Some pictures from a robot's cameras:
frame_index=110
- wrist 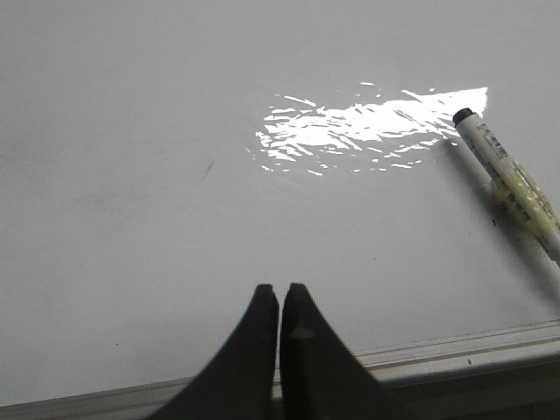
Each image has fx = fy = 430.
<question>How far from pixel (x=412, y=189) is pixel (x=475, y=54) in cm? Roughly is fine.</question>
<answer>About 12 centimetres.</answer>
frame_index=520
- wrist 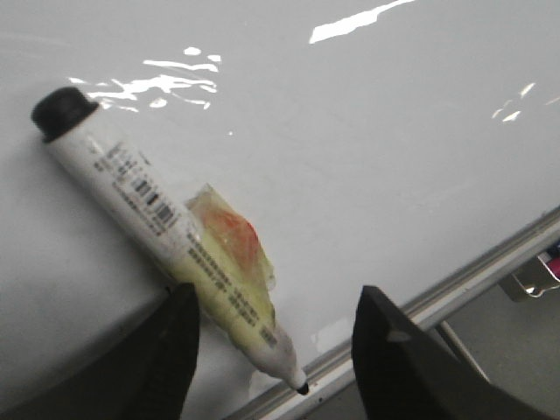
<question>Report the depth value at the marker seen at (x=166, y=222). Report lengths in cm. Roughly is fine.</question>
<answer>About 11 centimetres.</answer>
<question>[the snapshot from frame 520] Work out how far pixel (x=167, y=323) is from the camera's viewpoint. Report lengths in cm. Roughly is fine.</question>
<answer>About 9 centimetres.</answer>
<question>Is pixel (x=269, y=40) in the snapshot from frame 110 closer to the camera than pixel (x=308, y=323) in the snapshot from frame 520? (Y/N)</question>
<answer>N.</answer>
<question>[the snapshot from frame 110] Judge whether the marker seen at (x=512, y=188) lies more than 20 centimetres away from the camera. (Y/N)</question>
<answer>Y.</answer>
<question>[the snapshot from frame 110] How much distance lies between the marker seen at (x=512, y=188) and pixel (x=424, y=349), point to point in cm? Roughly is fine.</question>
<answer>About 11 centimetres.</answer>
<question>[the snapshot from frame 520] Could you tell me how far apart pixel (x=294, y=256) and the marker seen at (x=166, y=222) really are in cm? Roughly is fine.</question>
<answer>About 7 centimetres.</answer>
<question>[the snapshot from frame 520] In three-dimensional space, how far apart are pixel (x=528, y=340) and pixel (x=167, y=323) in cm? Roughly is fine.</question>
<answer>About 127 centimetres.</answer>
